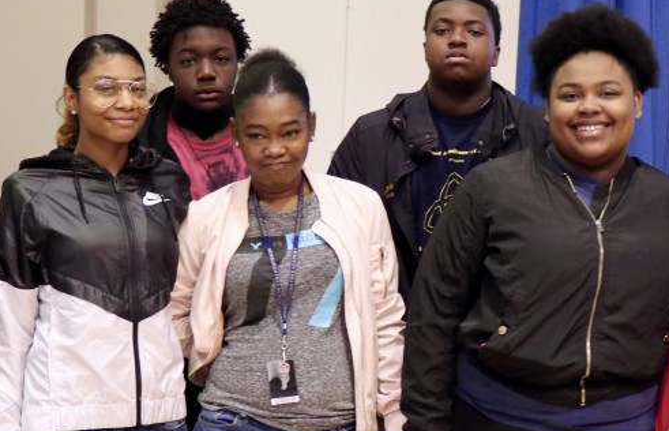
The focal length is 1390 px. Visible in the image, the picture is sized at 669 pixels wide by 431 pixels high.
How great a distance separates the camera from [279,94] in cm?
256

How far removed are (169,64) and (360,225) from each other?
2.32 ft

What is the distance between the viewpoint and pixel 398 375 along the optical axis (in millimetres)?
2646

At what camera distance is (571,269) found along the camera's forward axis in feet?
7.75

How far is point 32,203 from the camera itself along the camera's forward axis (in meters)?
2.50

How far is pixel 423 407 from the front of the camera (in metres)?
2.48

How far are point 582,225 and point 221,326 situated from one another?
2.30ft

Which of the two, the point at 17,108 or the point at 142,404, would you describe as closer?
the point at 142,404

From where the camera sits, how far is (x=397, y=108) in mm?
2970

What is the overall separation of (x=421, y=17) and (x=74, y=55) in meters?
3.30

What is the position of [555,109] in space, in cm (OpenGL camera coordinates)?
(39, 19, -246)

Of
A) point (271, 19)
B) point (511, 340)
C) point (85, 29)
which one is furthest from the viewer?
point (85, 29)

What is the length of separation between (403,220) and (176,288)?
534mm

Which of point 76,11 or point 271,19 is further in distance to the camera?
point 76,11

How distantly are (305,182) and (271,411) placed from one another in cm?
45

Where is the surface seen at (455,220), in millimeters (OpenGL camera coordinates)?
(218, -8, -2496)

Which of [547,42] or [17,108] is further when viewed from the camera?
[17,108]

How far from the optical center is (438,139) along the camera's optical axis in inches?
114

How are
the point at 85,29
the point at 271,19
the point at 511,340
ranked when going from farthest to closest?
the point at 85,29, the point at 271,19, the point at 511,340

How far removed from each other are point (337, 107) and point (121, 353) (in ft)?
11.5

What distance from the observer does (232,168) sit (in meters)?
3.01

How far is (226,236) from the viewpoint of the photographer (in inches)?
103

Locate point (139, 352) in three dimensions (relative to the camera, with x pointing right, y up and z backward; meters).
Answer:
(-0.34, -0.24, -2.50)
